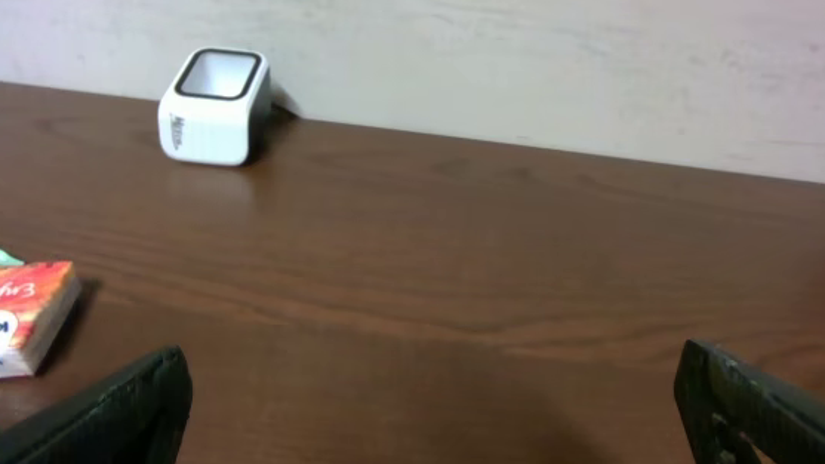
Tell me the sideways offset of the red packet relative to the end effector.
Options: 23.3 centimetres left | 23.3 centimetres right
23.3 centimetres left

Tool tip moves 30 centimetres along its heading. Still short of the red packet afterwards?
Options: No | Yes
No

